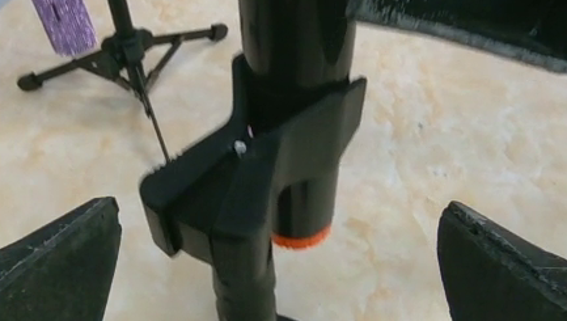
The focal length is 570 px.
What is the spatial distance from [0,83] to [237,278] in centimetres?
43.9

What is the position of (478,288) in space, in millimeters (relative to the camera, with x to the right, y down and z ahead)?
(40, 27, 119)

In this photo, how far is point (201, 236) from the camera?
0.155 metres

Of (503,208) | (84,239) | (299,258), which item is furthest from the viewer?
(503,208)

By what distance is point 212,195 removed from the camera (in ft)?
0.526

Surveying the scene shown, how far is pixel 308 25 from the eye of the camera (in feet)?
0.517

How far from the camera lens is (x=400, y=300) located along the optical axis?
0.380 metres

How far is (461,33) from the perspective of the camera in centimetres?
15.0

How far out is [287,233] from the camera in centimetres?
23.5

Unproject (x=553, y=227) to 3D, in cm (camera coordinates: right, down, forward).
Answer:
(19.6, 4.9, 41.6)

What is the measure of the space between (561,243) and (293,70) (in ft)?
1.049

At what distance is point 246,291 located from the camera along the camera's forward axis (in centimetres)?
19.8

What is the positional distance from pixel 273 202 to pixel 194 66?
0.389 meters

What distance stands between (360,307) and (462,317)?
0.255 meters

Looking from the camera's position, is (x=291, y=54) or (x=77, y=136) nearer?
(x=291, y=54)

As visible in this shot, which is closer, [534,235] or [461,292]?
[461,292]

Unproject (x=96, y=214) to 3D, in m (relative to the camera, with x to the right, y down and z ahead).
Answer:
(-0.044, 0.013, 0.132)

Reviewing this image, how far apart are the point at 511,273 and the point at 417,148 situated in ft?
1.214

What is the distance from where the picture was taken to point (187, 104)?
1.634 feet

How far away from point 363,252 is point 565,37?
262mm

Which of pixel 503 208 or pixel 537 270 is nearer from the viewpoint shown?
pixel 537 270

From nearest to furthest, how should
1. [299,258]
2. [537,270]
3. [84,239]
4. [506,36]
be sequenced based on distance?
1. [537,270]
2. [84,239]
3. [506,36]
4. [299,258]

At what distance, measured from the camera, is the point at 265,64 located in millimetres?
170
